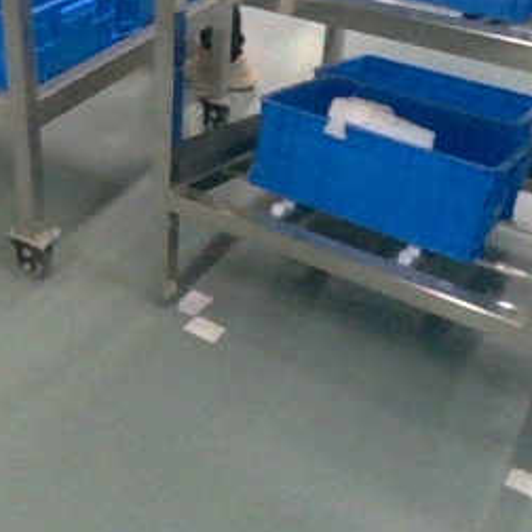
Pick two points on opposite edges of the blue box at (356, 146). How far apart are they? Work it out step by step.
Actual span ≈ 43.8 cm
Opposite edges: (261, 113), (512, 201)
Apparent span = √((512 − 261)² + (201 − 113)²) = 266 px
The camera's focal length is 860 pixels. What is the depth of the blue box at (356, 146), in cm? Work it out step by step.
Depth = focal length × actual span / apparent span = 860 × 43.8 / 266 = 141.6 cm
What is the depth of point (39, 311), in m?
1.64
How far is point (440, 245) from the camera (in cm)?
137.1
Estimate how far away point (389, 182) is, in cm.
138.7
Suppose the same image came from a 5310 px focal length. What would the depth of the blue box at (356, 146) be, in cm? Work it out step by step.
Depth = focal length × actual span / apparent span = 5310 × 43.8 / 266 = 874.4 cm
